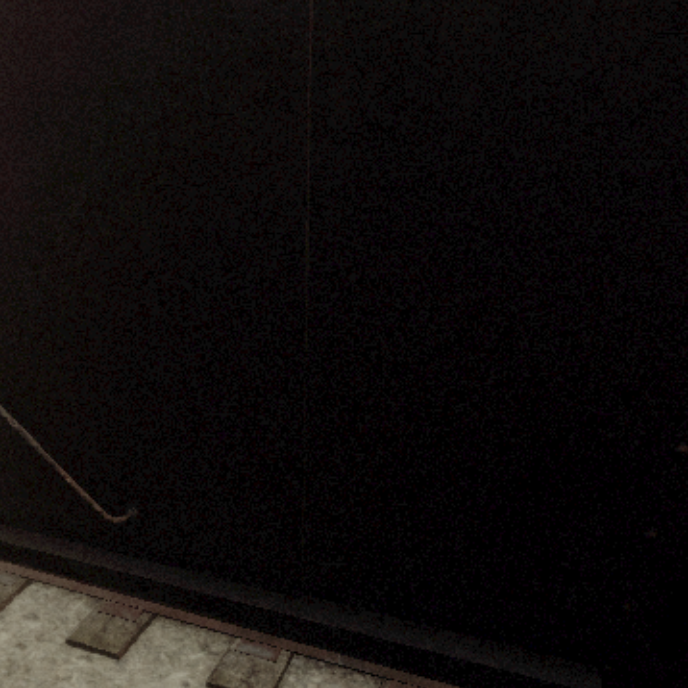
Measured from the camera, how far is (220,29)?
77.9 inches

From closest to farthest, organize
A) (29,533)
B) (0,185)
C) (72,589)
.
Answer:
(0,185) < (29,533) < (72,589)

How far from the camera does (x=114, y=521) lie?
258cm

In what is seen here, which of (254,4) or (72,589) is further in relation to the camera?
(72,589)

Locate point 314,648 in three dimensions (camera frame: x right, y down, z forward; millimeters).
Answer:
(-197, 1997, 3709)

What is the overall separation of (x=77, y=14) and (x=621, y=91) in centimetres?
162

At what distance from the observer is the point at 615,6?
1722 mm

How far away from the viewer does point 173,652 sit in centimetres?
372

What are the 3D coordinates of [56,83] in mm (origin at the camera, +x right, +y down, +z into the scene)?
(-952, -824, 2174)

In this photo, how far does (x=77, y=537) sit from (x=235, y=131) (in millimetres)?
2025

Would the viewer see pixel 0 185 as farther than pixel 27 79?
Yes

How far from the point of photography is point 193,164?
6.96 feet

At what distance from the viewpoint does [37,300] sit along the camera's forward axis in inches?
97.3

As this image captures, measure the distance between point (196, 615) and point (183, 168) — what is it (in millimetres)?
3062

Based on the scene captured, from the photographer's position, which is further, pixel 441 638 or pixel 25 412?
pixel 25 412

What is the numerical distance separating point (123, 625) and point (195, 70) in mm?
3436

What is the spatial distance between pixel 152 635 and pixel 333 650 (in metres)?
1.25

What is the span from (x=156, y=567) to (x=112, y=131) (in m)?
1.83

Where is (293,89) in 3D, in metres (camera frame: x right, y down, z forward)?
(-0.16, -0.72, 1.97)

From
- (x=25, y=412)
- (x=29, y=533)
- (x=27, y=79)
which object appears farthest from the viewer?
(x=29, y=533)

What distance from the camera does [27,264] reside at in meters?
2.43

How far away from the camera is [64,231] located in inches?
92.1

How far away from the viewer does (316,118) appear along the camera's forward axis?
2.00m
